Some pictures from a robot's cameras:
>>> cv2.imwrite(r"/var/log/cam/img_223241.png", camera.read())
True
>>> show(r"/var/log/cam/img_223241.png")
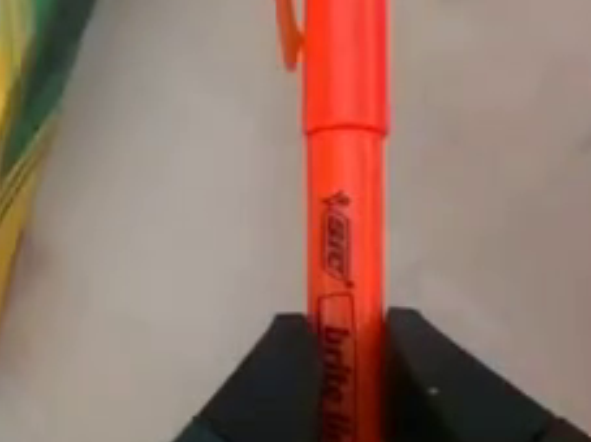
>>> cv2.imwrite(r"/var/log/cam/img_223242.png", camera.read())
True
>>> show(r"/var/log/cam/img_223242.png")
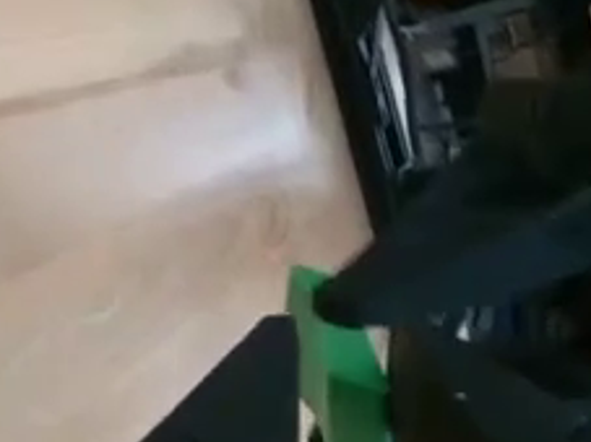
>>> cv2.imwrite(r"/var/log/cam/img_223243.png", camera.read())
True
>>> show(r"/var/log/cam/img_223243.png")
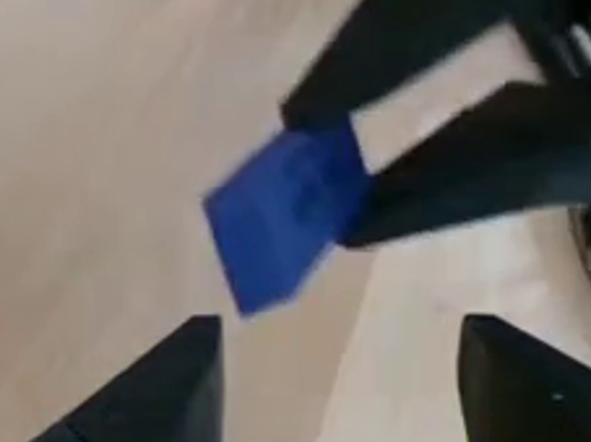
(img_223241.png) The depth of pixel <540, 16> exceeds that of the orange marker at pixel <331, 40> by 82 mm.
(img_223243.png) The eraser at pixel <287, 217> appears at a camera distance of 134 mm.
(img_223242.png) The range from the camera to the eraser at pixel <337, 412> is 115 mm.
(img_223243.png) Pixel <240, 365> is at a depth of 276 mm.
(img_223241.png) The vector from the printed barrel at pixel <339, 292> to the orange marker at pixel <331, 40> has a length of 30 mm.
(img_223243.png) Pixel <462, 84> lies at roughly 504 mm from the camera.
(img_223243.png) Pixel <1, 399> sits 203 mm from the camera.
